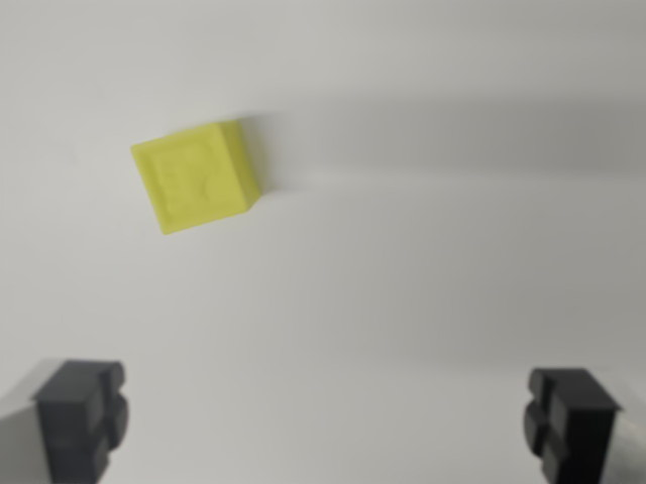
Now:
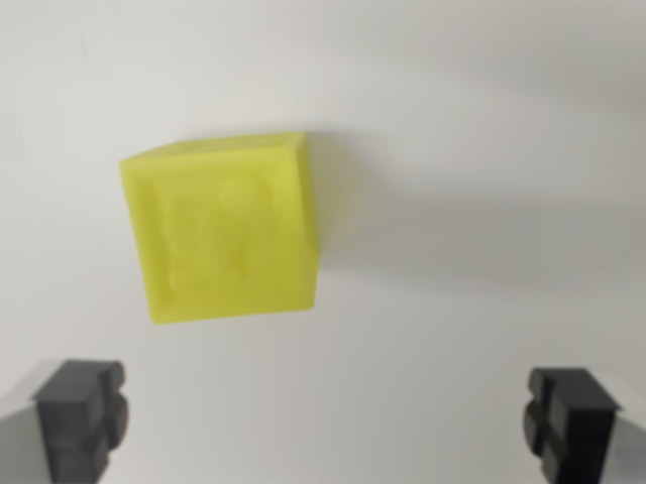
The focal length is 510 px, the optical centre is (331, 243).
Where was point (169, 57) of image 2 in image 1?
[150, 90]
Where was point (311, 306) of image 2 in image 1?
[247, 210]
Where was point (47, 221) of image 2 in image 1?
[97, 201]
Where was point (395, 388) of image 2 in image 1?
[327, 272]
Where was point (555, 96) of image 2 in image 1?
[378, 70]
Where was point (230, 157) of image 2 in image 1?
[187, 134]
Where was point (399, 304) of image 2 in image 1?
[316, 215]
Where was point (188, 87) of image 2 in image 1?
[164, 105]
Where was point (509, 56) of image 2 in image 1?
[345, 52]
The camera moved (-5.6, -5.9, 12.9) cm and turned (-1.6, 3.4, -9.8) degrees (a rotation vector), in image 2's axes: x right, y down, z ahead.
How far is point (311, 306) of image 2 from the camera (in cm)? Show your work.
In image 1: (247, 210)
Lens distortion: small
With the camera's turn undone = (247, 210) rotated by (1.6, -3.4, 9.8) degrees = (224, 179)
Disparity in y = 179 - 306 = -127 px
Pixels from centre = 179 - 243 = -64 px
Depth = (focal length * move down - pixels from centre * move ahead) / disparity = (510 * (-5.9) - (-64) * 12.9) / (-127) = (-3009 - (-825.6)) / (-127) = -2183.4 / (-127) = 17.2 cm
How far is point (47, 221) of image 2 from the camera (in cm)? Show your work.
In image 1: (97, 201)
Lens distortion: small
With the camera's turn undone = (97, 201) rotated by (1.6, -3.4, 9.8) degrees = (71, 142)
Disparity in y = 142 - 221 = -79 px
Pixels from centre = 142 - 243 = -101 px
Depth = (focal length * move down - pixels from centre * move ahead) / disparity = (510 * (-5.9) - (-101) * 12.9) / (-79) = (-3009 - (-1302.9)) / (-79) = -1706.1 / (-79) = 21.6 cm
